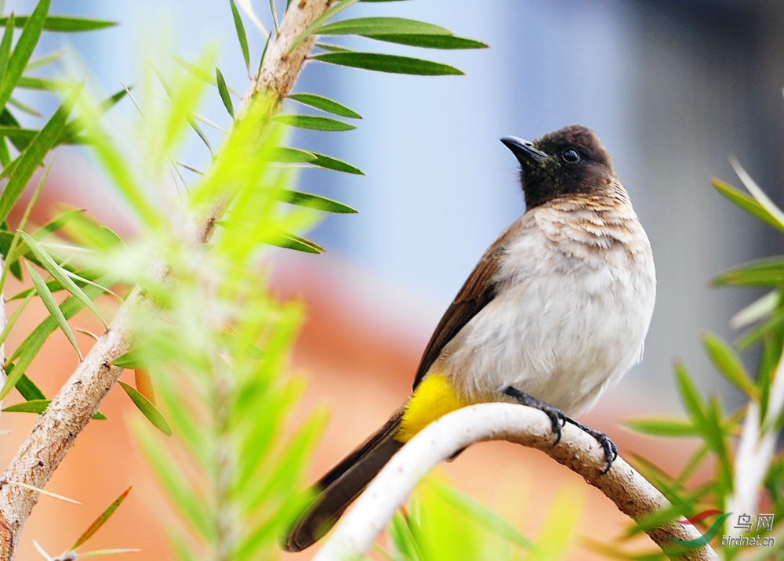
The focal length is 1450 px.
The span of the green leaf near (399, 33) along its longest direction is 0.05 m.
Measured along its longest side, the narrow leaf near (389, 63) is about 0.05 m.
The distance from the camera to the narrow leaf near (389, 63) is 0.48 m.
